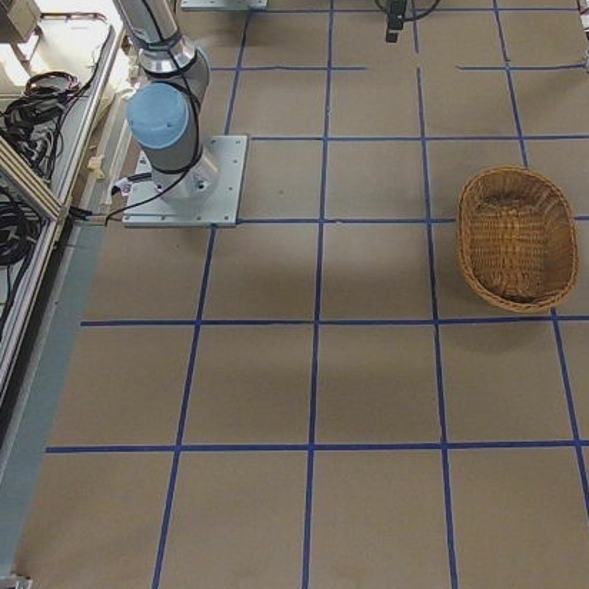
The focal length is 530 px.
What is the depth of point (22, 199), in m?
1.901
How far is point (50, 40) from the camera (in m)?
2.454
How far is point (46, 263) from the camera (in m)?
1.915
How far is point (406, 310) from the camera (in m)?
1.076
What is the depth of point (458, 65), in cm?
142.9
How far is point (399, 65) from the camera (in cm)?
143.1
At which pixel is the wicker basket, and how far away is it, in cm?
(518, 236), 113.9 cm
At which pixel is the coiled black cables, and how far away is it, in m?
(3, 236), 1.985 m
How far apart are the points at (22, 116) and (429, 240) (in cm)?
194.3
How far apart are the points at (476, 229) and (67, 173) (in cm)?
172.6
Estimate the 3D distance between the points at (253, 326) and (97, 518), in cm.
41.0
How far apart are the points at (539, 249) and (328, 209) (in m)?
0.472
